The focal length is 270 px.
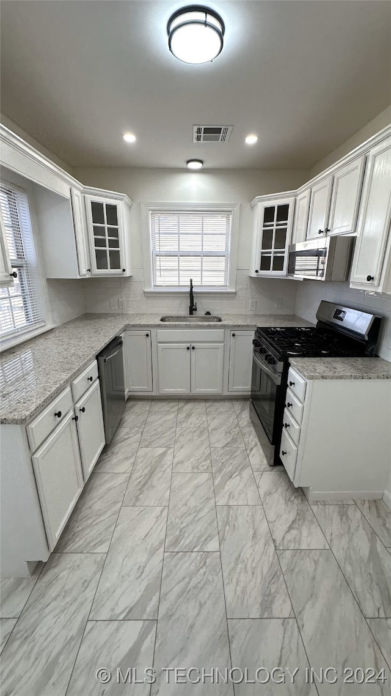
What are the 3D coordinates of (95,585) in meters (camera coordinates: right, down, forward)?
(-0.51, 1.19, 1.34)

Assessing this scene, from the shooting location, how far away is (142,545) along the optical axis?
1.54 m

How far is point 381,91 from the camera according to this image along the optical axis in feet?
5.78

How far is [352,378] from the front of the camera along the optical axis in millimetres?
1626

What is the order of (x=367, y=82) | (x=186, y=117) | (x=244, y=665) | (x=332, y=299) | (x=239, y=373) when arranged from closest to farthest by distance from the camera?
(x=244, y=665) < (x=367, y=82) < (x=186, y=117) < (x=332, y=299) < (x=239, y=373)

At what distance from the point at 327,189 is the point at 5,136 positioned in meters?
2.23

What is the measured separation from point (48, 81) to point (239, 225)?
2185 millimetres

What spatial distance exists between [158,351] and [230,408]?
1.04 metres

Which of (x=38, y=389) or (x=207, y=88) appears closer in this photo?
(x=38, y=389)

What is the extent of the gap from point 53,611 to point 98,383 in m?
1.25

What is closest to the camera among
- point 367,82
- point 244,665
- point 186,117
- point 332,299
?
point 244,665

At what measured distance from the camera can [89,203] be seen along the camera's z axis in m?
2.70

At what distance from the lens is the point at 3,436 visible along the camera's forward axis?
3.73 feet

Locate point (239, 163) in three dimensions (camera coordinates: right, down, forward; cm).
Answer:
(49, -205, 296)

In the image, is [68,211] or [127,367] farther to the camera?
[127,367]

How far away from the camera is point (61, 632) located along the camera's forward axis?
117 centimetres

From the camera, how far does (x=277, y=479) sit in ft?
6.66

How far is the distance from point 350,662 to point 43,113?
3672 mm

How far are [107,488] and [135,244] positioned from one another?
2.69 m

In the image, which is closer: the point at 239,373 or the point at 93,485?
the point at 93,485

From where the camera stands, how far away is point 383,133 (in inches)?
59.9

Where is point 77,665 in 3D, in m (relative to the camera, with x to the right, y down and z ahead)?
(-0.47, 1.28, 1.07)

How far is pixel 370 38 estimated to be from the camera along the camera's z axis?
54.1 inches
